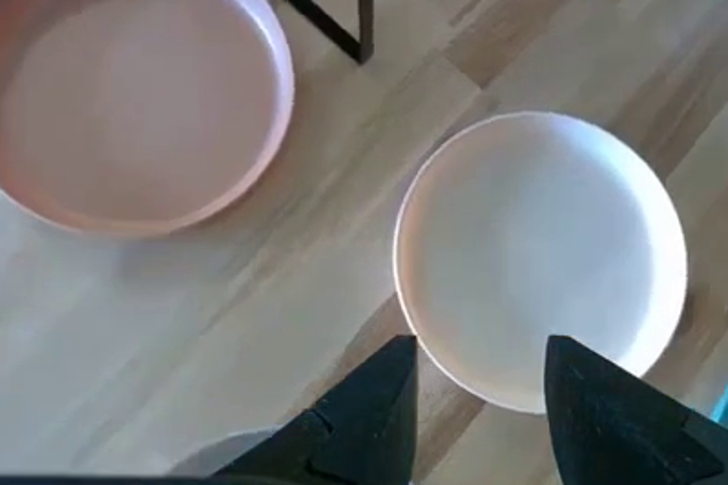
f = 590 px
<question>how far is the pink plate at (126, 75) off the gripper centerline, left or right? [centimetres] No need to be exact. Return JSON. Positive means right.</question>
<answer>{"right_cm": -20}</answer>
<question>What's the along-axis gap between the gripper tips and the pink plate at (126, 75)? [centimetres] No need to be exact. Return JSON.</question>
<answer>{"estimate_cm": 28}</answer>
